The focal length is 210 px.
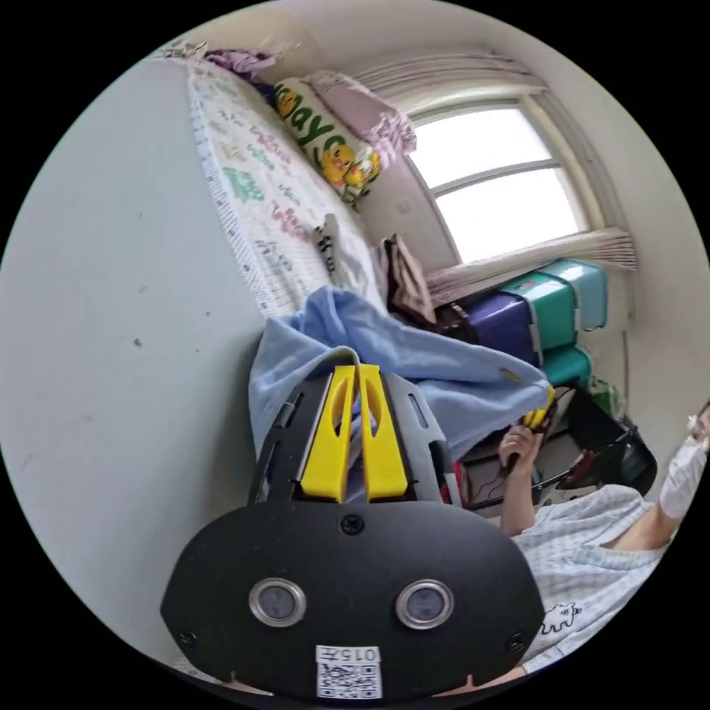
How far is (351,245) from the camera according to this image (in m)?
0.642

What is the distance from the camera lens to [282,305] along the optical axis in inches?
13.03

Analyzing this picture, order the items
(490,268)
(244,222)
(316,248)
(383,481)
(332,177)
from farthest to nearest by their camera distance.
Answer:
(490,268) > (332,177) > (316,248) > (244,222) > (383,481)

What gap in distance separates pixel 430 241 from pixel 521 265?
2.544 feet

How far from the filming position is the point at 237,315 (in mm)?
237

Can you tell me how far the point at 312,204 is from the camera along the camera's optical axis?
65.5cm

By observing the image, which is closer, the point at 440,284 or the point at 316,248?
the point at 316,248

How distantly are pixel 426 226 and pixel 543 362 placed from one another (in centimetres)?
136.2

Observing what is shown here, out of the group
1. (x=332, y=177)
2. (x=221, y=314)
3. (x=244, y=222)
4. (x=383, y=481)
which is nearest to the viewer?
(x=383, y=481)

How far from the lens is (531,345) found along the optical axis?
996 mm

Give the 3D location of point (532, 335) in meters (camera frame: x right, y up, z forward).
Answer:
(1.037, 0.156, 0.971)

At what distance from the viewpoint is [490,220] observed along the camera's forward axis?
139.4cm

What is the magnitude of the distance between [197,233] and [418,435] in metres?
0.334

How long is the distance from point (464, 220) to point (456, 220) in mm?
78

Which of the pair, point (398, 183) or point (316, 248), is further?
point (398, 183)

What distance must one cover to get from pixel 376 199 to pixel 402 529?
2002 mm

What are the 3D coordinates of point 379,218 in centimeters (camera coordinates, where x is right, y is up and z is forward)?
(16.8, 121.0, 150.6)

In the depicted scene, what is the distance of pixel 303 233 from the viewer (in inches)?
20.18

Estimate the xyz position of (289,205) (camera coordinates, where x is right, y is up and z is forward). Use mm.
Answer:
(-203, 454, 484)

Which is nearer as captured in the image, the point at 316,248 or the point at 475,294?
the point at 316,248

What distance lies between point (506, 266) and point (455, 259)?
42.4 centimetres

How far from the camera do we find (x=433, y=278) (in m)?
1.448

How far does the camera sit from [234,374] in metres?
0.213
